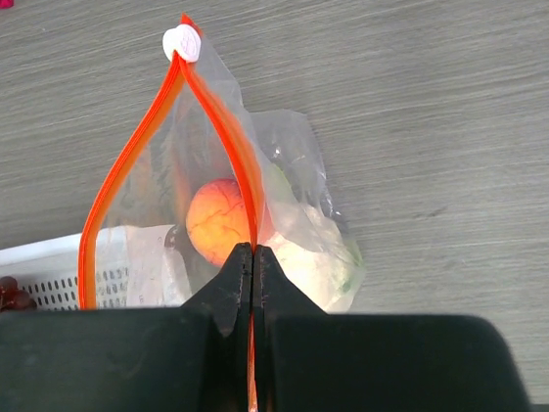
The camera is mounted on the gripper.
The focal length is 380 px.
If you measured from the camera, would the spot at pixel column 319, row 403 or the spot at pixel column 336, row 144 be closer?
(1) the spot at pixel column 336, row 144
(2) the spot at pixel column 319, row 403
(2) the spot at pixel column 319, row 403

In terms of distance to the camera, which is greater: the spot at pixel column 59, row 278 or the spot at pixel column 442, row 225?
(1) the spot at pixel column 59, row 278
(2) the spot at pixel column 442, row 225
(1) the spot at pixel column 59, row 278

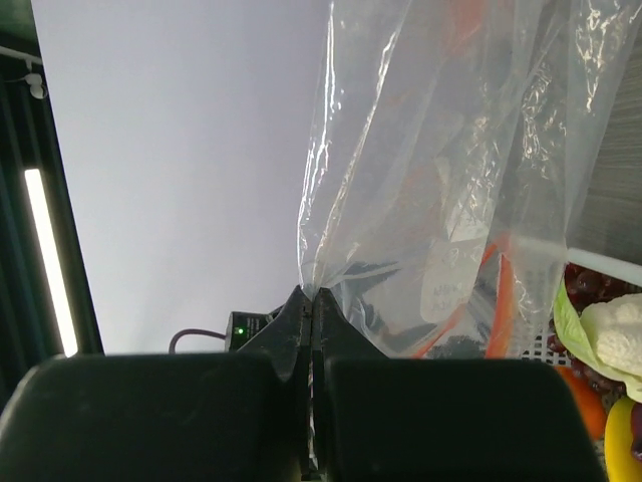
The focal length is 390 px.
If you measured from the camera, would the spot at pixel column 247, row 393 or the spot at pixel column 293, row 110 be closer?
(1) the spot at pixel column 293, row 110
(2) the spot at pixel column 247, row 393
(2) the spot at pixel column 247, row 393

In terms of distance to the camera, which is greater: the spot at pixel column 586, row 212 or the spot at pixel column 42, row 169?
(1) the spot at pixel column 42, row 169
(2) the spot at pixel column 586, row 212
(1) the spot at pixel column 42, row 169

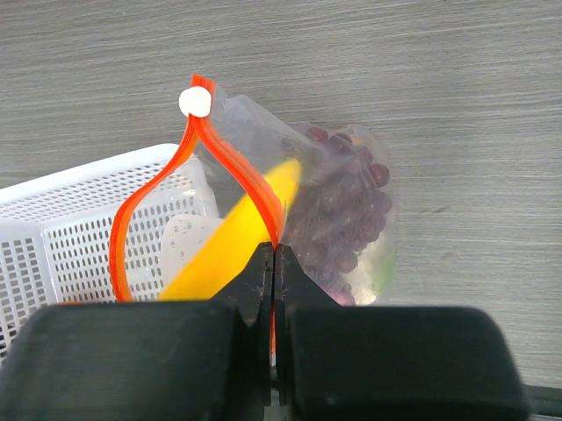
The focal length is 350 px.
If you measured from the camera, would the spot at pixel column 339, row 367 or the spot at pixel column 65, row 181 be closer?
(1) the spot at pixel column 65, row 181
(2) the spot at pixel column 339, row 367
(2) the spot at pixel column 339, row 367

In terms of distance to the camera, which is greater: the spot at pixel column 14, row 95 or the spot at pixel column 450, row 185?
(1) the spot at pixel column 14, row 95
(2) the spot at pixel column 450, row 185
(1) the spot at pixel column 14, row 95

